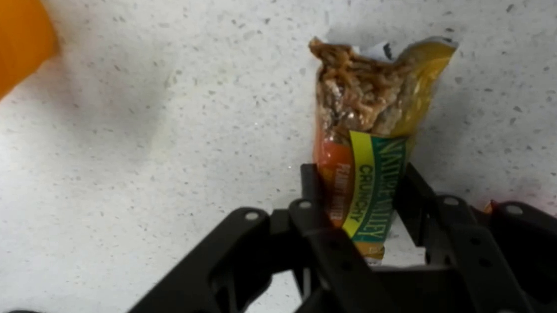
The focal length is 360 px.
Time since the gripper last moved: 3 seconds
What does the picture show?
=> A black gripper is around a wrapped Nature Valley bar on a light speckled surface.
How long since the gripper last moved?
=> The gripper last moved 3 seconds ago.
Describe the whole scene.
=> A black robotic gripper is positioned around a Nature Valley Crunchy bar in a shiny wrapper on a pale speckled surface. Part of an orange object shows at the upper left edge. A bit of something red is visible near the gripper at the right.
So how far away from us is point (55,214) in this picture? No need to be exact.
=> Roughly 25 centimetres
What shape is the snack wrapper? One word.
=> Rectangular
Can you measure the Nature Valley granola bar at (361,172) to point (458,174)? No need to be exact.
=> Roughly 6 centimetres
Checking: how far is the Nature Valley granola bar at (361,172) from my camera right now? No need to be exact.
=> Roughly 14 centimetres
Point (316,215) or point (52,128): which one is nearer the camera?
=> Point (316,215)
